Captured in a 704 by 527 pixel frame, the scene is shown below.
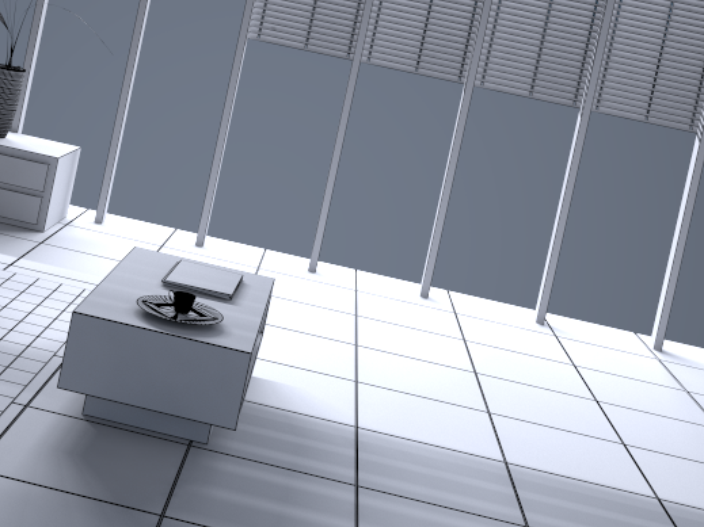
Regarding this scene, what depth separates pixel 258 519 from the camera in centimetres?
396

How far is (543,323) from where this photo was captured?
7.65 metres

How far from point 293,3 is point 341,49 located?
16.5 inches

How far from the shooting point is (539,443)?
17.6 feet

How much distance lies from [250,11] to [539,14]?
1.79 metres

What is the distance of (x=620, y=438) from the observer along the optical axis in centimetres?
573

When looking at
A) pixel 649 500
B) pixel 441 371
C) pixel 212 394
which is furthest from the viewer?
pixel 441 371

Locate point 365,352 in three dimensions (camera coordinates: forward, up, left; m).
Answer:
(6.10, -0.43, -0.06)

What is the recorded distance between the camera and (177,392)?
14.1 feet

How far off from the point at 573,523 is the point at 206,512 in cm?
141

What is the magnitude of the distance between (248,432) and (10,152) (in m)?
3.01

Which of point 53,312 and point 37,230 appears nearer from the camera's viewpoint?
point 53,312

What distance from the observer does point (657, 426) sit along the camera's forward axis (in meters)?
6.07

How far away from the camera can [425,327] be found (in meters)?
6.89

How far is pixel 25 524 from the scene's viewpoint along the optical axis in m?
3.53

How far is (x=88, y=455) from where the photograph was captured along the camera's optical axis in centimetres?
410

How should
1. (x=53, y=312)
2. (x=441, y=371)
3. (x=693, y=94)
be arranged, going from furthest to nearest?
(x=693, y=94), (x=441, y=371), (x=53, y=312)

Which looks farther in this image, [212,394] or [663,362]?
[663,362]

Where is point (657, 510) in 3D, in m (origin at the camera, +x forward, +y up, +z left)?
(4.93, -0.91, -1.15)

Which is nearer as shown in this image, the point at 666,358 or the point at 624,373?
the point at 624,373

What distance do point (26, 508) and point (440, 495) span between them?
1.56 metres

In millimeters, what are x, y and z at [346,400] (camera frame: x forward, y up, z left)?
(5313, -570, 30)

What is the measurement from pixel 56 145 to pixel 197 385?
344cm
